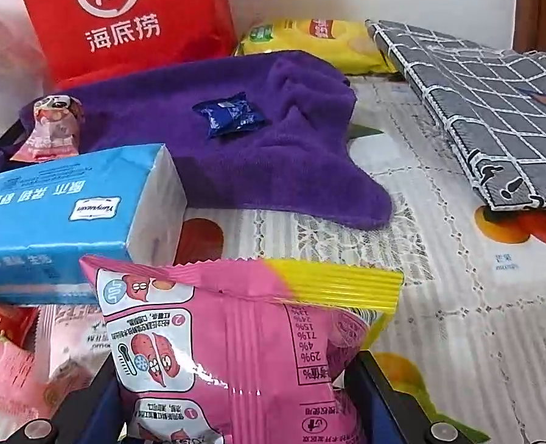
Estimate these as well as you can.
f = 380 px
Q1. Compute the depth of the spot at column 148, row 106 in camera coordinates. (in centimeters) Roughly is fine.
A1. 39 centimeters.

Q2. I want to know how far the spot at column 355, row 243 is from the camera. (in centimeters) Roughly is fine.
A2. 22 centimeters.

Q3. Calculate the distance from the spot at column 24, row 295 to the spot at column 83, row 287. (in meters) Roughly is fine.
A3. 0.05 meters.

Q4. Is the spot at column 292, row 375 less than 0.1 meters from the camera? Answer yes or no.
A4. Yes.

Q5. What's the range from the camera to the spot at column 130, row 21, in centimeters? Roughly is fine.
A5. 35 centimeters.

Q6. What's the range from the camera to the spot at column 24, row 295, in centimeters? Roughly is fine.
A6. 19 centimeters.

